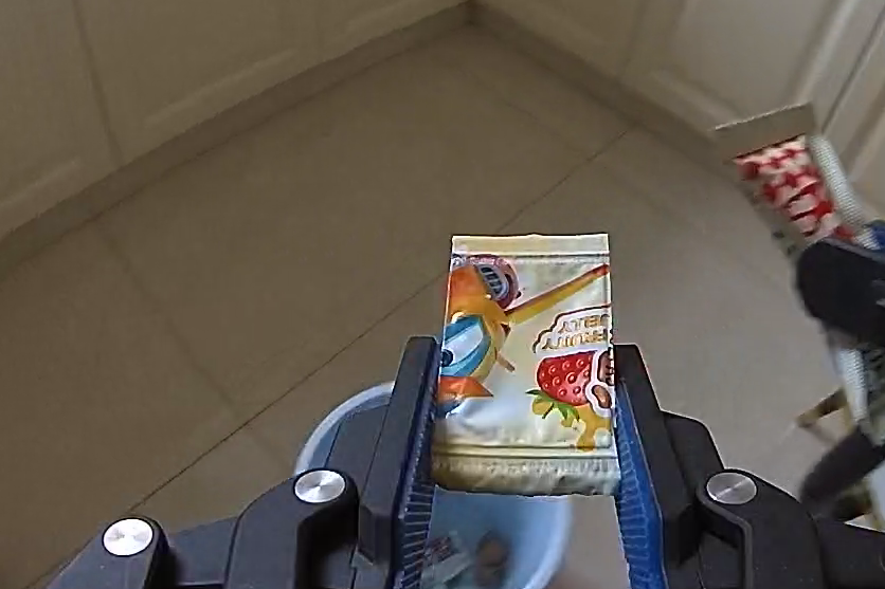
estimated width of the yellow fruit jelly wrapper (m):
0.031
